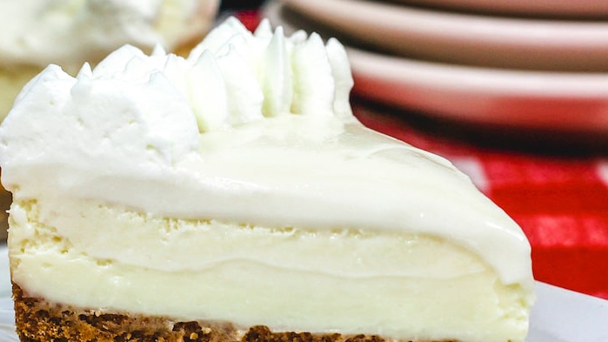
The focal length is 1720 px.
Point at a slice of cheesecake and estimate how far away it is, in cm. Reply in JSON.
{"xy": [250, 227], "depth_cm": 29.8}
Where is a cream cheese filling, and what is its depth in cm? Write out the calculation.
Position in the image: (261, 276)
Opposite edges: (9, 245), (526, 306)
Span in pixels = √((526 - 9)² + (306 - 245)²) = 521 px
Actual span ≈ 9.1 cm
Distance = focal length × actual span / span in pixels = 1720 × 9.1 / 521 = 30.0 cm
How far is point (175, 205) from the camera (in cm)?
29.9
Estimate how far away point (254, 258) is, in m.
0.299
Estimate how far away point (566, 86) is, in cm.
39.7
